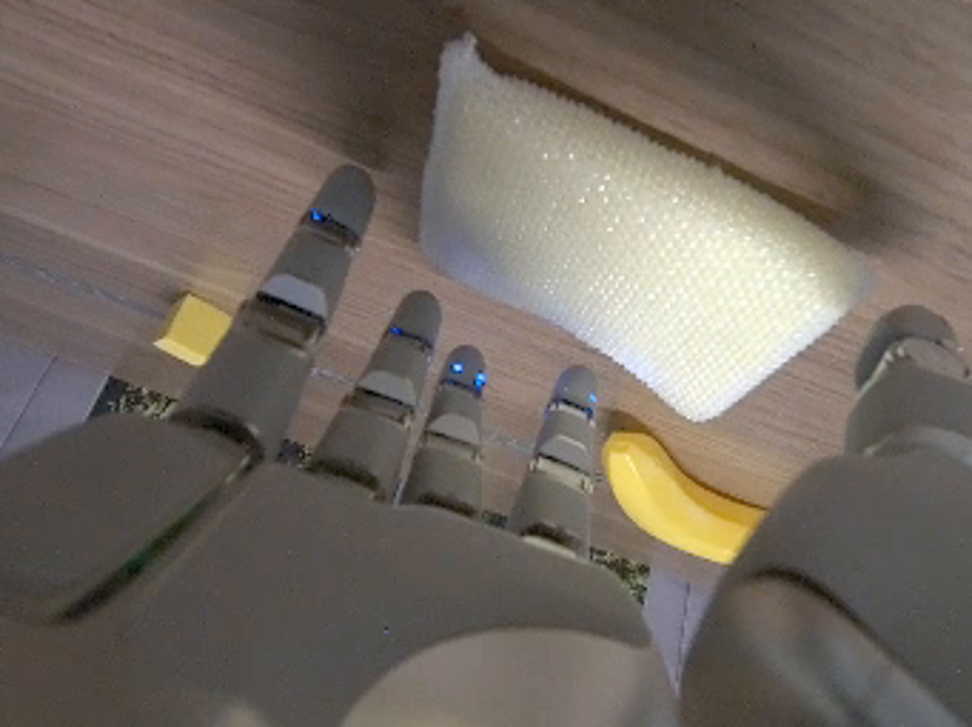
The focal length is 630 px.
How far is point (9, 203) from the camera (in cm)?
29.3
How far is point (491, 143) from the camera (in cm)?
14.1
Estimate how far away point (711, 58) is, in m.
0.124
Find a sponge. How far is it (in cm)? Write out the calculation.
Position in the image: (631, 249)
Endpoints: (431, 132), (800, 350)
Size in pixels = √((800 − 431)² + (350 − 132)²) = 429 px
True size ≈ 10.3 cm
Depth = focal length × true size ÷ size in pixels = 630 × 10.3 ÷ 429 = 15.1 cm
